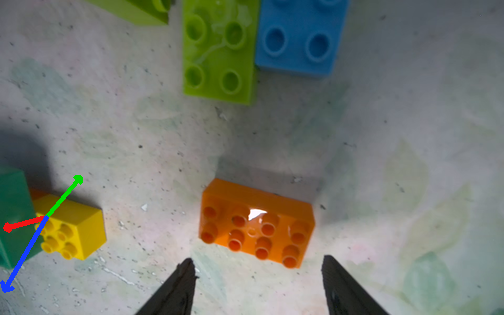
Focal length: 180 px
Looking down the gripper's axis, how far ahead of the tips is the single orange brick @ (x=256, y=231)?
0.01 meters.

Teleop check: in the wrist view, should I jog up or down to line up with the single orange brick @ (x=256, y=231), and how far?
0.01 meters up.

